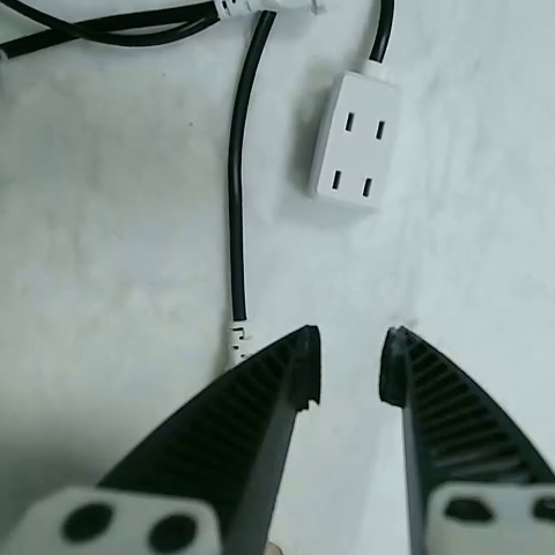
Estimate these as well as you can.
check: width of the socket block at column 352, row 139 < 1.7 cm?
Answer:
No.
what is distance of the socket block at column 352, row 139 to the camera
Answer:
19.2 cm.
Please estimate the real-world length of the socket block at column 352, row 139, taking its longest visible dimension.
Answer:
4.6 cm.
